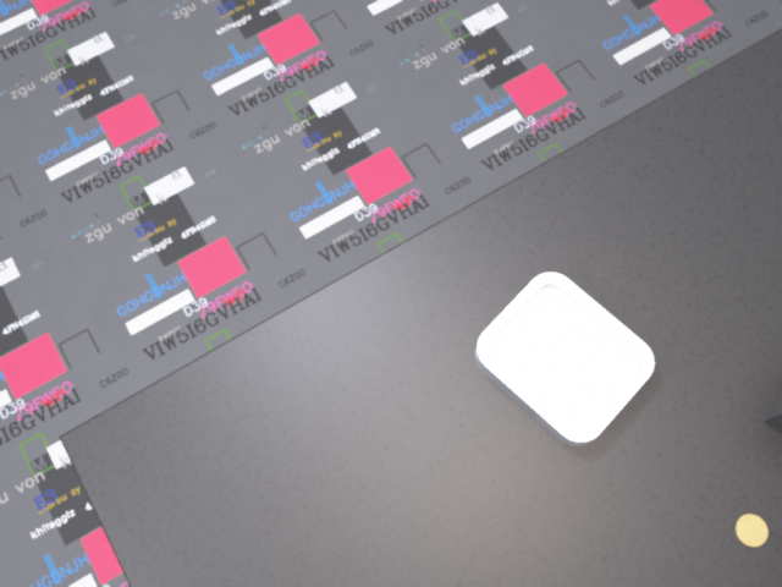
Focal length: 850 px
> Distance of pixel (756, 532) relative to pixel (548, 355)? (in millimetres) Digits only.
205
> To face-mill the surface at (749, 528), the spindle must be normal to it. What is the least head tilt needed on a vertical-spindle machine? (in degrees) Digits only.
0
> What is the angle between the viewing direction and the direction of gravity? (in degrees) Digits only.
19
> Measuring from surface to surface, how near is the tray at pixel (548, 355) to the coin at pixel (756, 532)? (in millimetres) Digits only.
119
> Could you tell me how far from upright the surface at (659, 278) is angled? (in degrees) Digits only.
90
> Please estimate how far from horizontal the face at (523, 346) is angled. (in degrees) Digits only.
0
